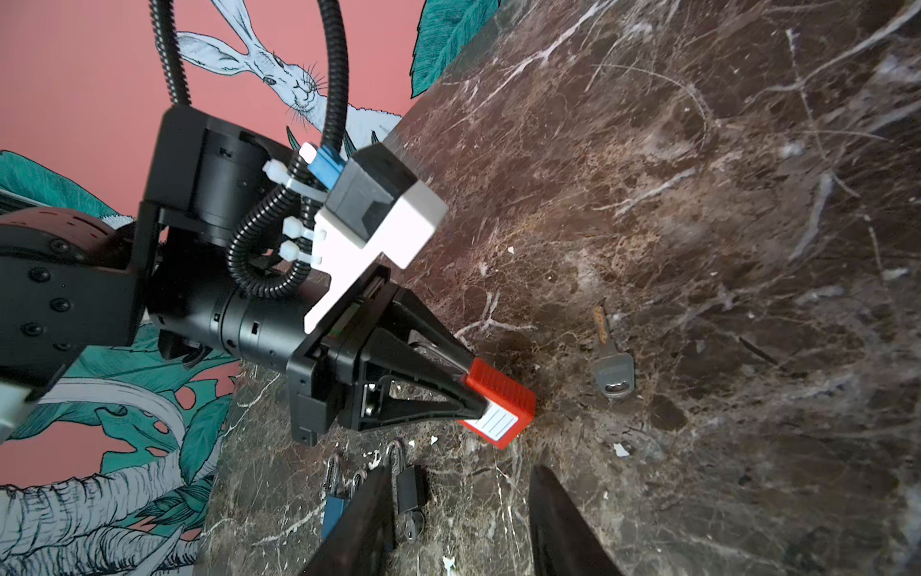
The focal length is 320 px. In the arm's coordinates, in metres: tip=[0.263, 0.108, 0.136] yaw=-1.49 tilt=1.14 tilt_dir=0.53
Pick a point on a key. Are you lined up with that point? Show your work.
Key: at (612, 370)
Spot straight below the gripper: (612, 480)
Gap right in the image ≈ 0.013 m
Gap up in the image ≈ 0.053 m
Image right, in the arm's axes = (cos(yaw), sin(yaw)) = (cos(-1.49), sin(-1.49)) = (0.081, -0.997)
Image up, in the arm's axes = (-sin(yaw), cos(yaw)) = (0.997, 0.081)
Move = gap right · image right + gap up · image up = 0.013 · (0.081, -0.997) + 0.053 · (0.997, 0.081) = (0.054, -0.009) m
New position = tip + move = (0.263, 0.108) + (0.054, -0.009) = (0.317, 0.099) m
Length of the move = √(0.054² + (-0.009)²) = 0.055 m
Lined up (within 0.02 m)? 0.055 ≥ 0.02, so no
